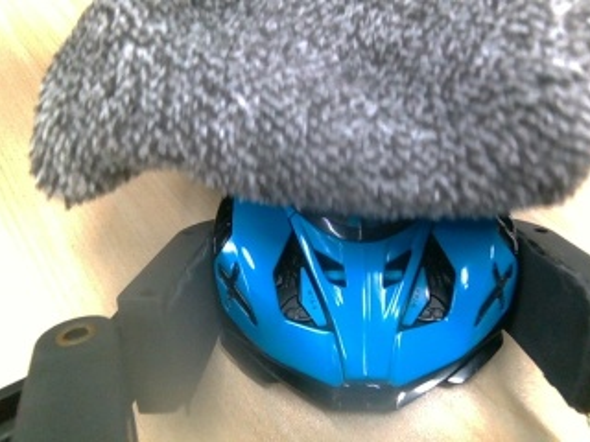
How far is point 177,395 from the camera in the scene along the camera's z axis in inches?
2.73

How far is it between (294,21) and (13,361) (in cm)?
10.5

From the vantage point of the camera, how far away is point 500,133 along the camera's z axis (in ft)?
0.175

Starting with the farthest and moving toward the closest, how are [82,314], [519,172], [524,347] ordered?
[82,314]
[524,347]
[519,172]

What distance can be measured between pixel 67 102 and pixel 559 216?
0.124m

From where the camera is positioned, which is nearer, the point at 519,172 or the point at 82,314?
the point at 519,172

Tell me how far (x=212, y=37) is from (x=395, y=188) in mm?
44

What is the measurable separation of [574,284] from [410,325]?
2.7cm

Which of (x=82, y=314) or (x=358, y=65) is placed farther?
(x=82, y=314)

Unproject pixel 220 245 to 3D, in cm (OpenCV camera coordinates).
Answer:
(-1.4, 0.5, 7.7)

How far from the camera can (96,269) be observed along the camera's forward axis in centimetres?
11.6

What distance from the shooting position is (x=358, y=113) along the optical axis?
69 millimetres

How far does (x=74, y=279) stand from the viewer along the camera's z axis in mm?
115

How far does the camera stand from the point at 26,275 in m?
0.117

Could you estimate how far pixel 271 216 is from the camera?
0.251 ft

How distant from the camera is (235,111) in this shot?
72 mm

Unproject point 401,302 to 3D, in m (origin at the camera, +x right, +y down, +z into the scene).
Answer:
(0.019, 0.014, 0.070)

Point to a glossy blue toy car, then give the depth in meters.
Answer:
[367, 304], 0.070 meters
